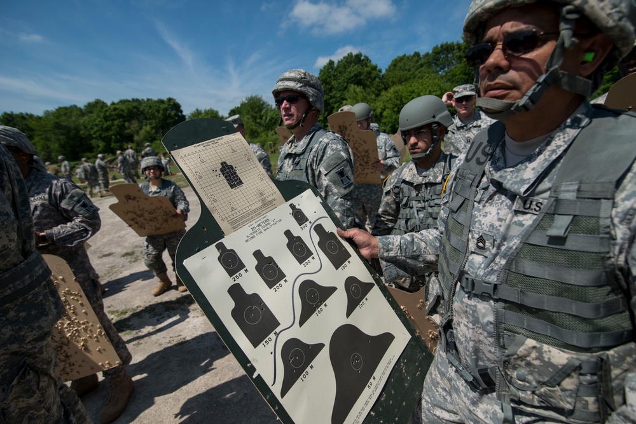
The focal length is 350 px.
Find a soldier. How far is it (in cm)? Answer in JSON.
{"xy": [417, 179], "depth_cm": 155.4}
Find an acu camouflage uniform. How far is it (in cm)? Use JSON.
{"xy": [70, 239], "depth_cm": 164.1}
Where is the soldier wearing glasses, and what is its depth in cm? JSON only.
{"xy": [313, 144], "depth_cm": 149.7}
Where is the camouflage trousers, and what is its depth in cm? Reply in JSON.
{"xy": [94, 299], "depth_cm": 169.0}
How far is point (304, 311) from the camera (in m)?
0.905
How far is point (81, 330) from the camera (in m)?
1.438
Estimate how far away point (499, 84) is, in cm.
78.0
